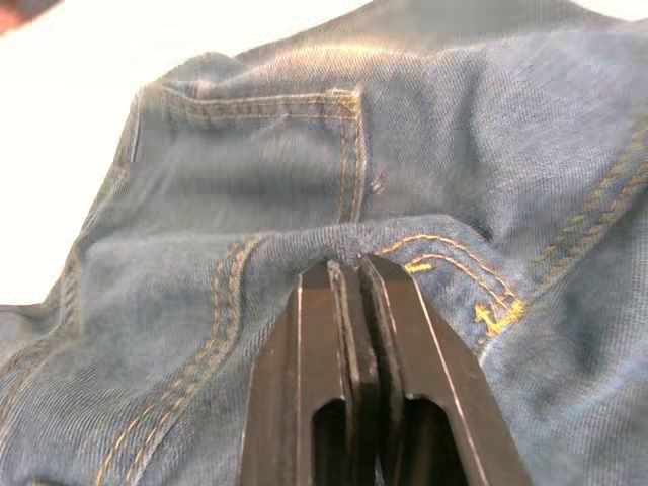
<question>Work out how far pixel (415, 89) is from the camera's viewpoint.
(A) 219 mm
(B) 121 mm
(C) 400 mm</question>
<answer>(B)</answer>
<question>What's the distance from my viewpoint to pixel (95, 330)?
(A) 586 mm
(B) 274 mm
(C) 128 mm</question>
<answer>(C)</answer>
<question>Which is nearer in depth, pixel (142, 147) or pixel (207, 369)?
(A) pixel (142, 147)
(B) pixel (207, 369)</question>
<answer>(B)</answer>
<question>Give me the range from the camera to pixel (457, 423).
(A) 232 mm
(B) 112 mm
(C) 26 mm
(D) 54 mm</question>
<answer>(D)</answer>
